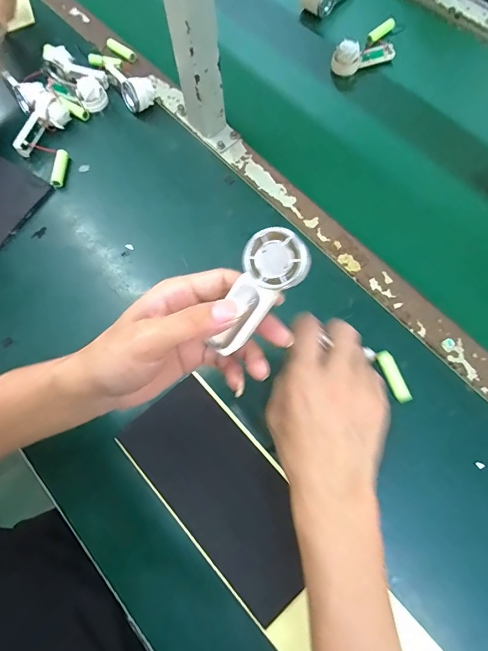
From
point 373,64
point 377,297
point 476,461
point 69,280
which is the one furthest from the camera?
point 373,64

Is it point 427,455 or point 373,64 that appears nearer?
point 427,455

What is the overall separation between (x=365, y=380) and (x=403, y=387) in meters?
0.109

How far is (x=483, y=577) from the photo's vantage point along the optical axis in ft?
1.168

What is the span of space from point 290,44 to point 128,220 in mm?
383

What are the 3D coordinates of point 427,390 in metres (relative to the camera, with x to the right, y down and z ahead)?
(0.193, 0.068, 0.409)

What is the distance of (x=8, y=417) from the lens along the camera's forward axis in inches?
11.68

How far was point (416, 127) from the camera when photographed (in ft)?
1.827

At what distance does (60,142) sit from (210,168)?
0.229m

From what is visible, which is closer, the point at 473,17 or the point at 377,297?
the point at 377,297

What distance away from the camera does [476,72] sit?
581 mm

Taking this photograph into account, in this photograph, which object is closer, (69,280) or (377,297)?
(377,297)

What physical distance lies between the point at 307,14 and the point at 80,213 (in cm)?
49.4

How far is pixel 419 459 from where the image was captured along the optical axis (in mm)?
395

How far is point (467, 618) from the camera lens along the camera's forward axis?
0.343 metres

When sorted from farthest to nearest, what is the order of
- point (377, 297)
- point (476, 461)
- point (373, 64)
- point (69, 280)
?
point (373, 64) → point (69, 280) → point (377, 297) → point (476, 461)

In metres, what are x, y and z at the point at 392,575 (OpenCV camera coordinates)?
(0.137, 0.230, 0.358)

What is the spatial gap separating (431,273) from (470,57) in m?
0.326

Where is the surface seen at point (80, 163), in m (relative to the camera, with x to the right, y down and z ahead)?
(-0.232, -0.230, 0.552)

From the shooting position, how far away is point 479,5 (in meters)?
0.614

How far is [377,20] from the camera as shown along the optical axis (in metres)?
0.621

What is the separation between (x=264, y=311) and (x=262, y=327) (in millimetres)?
30

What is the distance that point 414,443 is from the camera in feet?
1.307
